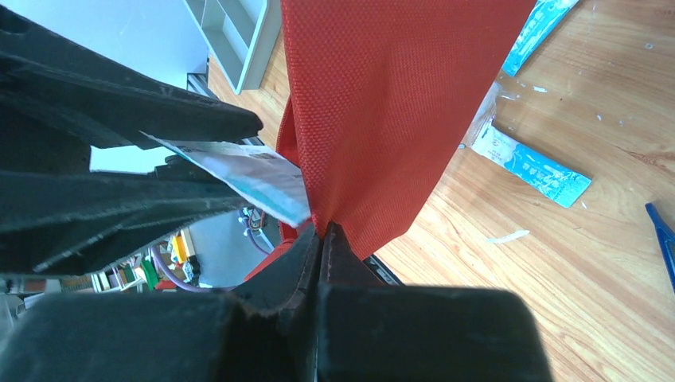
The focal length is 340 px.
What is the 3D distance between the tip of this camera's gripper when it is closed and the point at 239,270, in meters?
0.578

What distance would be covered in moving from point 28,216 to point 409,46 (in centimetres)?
11.9

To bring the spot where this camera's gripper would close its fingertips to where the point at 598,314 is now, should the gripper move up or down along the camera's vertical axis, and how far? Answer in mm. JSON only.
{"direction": "down", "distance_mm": 63}

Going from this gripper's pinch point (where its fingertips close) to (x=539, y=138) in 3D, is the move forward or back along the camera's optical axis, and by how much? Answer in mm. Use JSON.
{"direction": "forward", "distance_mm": 77}

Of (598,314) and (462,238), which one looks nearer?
(598,314)

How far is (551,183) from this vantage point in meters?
0.221

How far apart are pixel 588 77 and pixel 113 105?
0.244 meters

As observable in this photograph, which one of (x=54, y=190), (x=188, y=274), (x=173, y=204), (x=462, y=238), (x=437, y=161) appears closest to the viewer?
(x=54, y=190)

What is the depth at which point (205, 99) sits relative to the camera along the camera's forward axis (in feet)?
0.419

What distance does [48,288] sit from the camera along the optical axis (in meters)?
0.127

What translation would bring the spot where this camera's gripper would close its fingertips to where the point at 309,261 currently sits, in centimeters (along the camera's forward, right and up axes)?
(-5.1, -0.1, -0.3)

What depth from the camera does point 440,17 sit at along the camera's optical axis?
11.0 centimetres

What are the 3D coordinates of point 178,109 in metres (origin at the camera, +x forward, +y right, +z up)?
(0.120, -0.055, 0.028)

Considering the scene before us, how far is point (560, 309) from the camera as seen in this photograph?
23.5cm

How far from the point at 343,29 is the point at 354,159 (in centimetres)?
4.2

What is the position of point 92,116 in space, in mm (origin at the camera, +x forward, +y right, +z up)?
(117, -84, 25)

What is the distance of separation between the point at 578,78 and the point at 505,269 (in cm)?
14.1

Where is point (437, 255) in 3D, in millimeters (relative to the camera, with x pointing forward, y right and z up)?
(306, 93, -59)

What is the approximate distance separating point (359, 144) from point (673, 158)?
183 millimetres

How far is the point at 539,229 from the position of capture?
237mm

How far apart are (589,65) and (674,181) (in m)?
0.077

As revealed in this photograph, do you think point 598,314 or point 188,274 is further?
point 188,274

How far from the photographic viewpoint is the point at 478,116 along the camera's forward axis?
251 mm

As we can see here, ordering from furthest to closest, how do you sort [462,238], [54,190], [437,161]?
[462,238] > [437,161] > [54,190]

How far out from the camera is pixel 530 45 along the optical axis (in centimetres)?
21.5

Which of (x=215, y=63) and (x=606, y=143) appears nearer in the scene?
(x=606, y=143)

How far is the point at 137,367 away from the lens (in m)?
0.030
